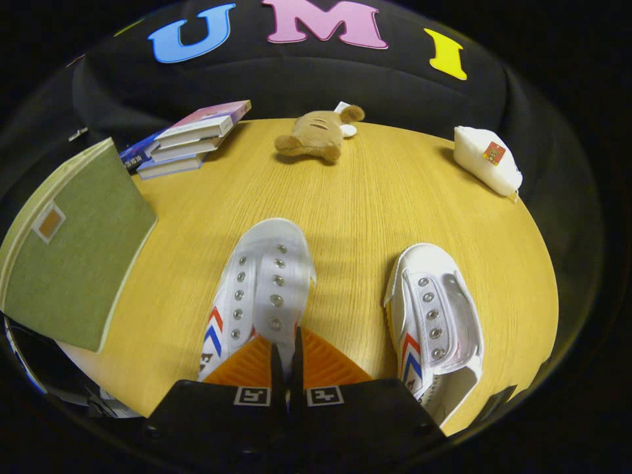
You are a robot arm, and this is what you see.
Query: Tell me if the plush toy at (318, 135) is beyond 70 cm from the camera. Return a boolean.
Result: False
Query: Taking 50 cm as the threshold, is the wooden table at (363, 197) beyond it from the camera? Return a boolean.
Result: False
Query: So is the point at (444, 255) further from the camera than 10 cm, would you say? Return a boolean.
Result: True
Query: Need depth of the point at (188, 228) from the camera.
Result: Somewhere near 26.9 cm.
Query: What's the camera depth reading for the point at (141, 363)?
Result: I'd estimate 13.9 cm.
